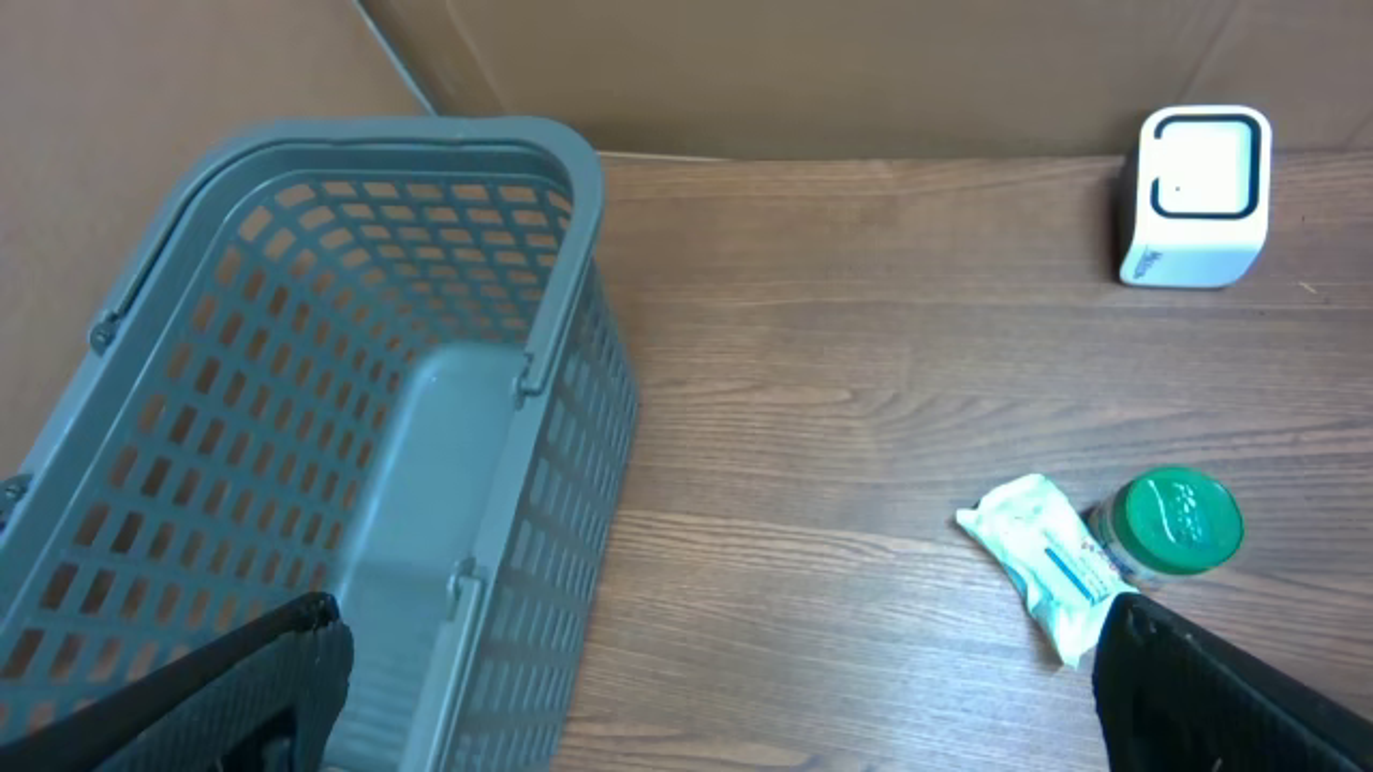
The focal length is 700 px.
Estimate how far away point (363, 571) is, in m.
0.613
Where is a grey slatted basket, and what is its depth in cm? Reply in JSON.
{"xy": [340, 427], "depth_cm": 59.0}
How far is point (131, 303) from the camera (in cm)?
41.8
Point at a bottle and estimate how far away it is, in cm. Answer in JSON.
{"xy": [1165, 526], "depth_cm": 43.1}
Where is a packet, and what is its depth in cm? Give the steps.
Position in the image: (1026, 526)
Edges: (1017, 587), (1089, 533)
Span in the image = √((1089 − 1017)² + (587 − 533)²) = 90 px
True span ≈ 6.4 cm
Distance from the camera = focal length × true span ÷ span in the image = 700 × 6.4 ÷ 90 = 49.8 cm
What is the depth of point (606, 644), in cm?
55.4
